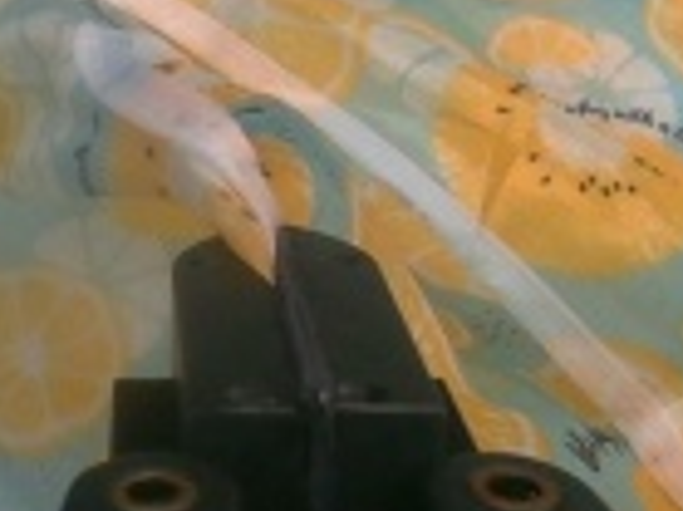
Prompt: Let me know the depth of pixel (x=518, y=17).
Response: 33.1 cm

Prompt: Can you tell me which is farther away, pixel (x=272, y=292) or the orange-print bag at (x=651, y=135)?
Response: the orange-print bag at (x=651, y=135)

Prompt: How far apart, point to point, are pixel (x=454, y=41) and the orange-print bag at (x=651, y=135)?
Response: 6.0 cm

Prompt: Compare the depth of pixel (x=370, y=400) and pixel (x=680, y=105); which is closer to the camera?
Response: pixel (x=370, y=400)

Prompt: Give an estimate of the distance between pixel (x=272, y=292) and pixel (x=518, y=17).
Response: 24.2 cm

